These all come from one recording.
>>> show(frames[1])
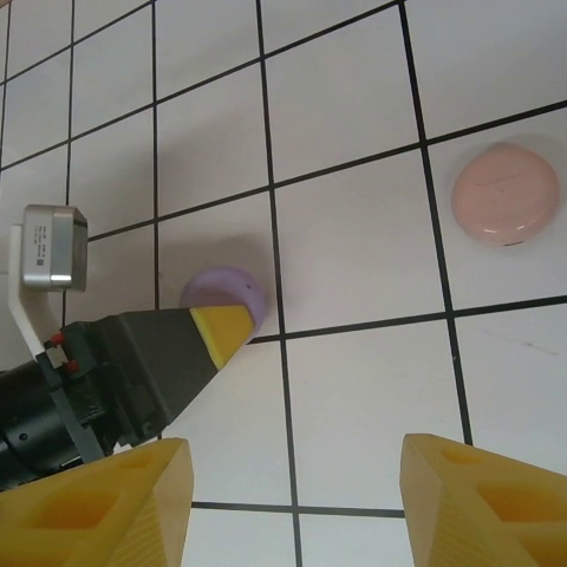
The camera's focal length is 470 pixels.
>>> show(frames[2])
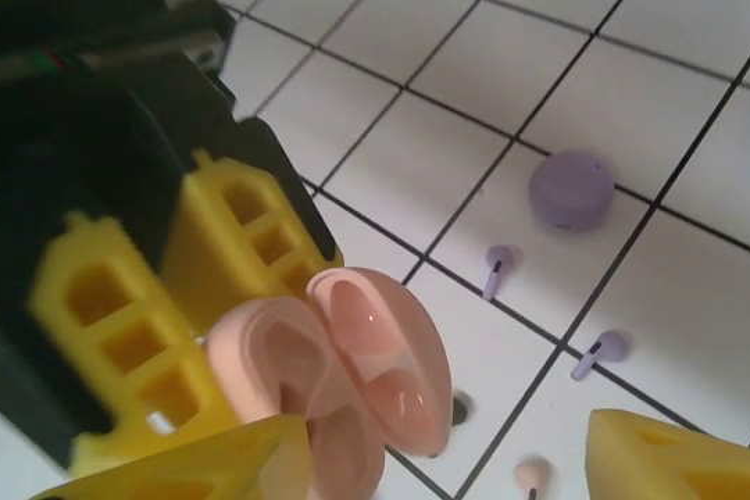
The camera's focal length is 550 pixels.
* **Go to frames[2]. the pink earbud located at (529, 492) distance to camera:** 268 millimetres
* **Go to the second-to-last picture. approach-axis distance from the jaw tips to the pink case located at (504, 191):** 157 millimetres
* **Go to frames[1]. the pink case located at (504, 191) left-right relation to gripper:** right
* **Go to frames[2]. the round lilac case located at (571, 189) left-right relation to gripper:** right
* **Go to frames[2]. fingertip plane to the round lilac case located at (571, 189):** 227 millimetres
